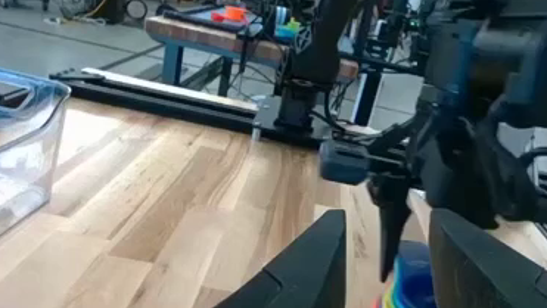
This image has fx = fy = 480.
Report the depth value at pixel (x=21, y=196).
44.5 cm
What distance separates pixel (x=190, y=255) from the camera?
44.1 cm
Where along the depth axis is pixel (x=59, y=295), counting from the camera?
36.9 cm
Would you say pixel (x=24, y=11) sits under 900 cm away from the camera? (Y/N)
Y
